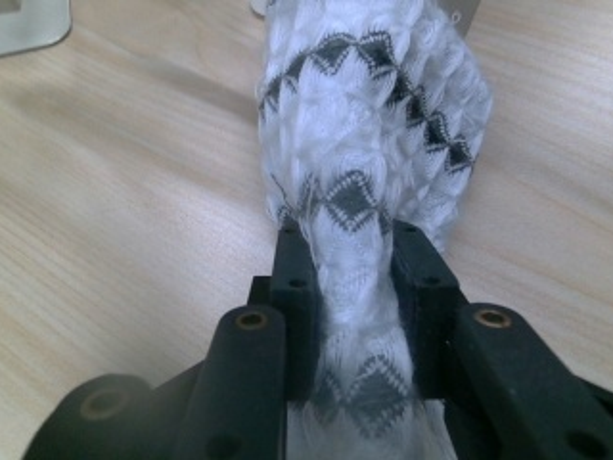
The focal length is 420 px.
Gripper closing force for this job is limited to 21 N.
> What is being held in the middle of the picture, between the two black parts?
White patterned knit fabric
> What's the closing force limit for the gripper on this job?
21 N
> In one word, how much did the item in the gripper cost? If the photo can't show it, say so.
Unknown
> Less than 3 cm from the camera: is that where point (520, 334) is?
No
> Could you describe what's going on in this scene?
A black two-fingered gripper is pinching a white textured fabric item with dark diamond patterns above a light wood-grain surface. Parts of a silvery metal object and a grey item show at the top edge of the view.
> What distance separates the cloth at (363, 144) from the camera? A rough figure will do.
8 cm
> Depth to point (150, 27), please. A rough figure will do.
16 cm
